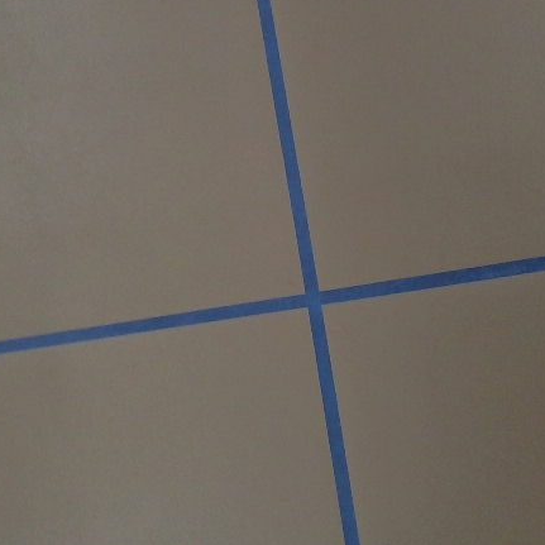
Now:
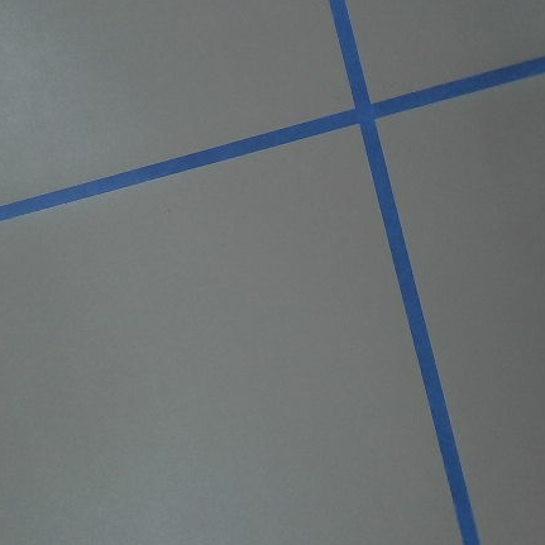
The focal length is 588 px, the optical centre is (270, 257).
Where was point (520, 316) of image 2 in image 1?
[438, 501]
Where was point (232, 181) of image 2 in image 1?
[191, 345]
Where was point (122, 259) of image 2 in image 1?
[86, 405]
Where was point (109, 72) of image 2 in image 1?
[92, 235]
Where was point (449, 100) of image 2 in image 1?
[389, 296]
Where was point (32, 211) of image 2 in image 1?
[11, 351]
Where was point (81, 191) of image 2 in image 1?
[56, 338]
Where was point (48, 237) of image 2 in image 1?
[23, 376]
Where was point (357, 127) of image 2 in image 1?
[305, 309]
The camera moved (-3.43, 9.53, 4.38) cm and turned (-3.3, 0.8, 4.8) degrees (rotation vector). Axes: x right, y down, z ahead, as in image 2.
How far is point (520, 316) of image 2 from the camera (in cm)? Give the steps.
Same point in image 1: (438, 501)
Lens distortion: small
Corrected for the turn = (438, 501) rotated by (3.3, -0.8, -4.8) degrees = (444, 447)
Disparity in y = 447 - 316 = 131 px
Pixels from centre = 447 - 257 = 190 px
Depth = (focal length * move down - pixels from centre * move ahead) / disparity = (588 * 9.53 - 190 * 4.38) / 131 = (5603.64 - 832.2) / 131 = 4771.44 / 131 = 36.4 cm
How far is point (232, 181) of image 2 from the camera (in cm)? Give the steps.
Same point in image 1: (191, 345)
Lens distortion: small
Corrected for the turn = (191, 345) rotated by (3.3, -0.8, -4.8) degrees = (189, 317)
Disparity in y = 317 - 181 = 136 px
Pixels from centre = 317 - 257 = 60 px
Depth = (focal length * move down - pixels from centre * move ahead) / disparity = (588 * 9.53 - 60 * 4.38) / 136 = (5603.64 - 262.8) / 136 = 5340.84 / 136 = 39.3 cm
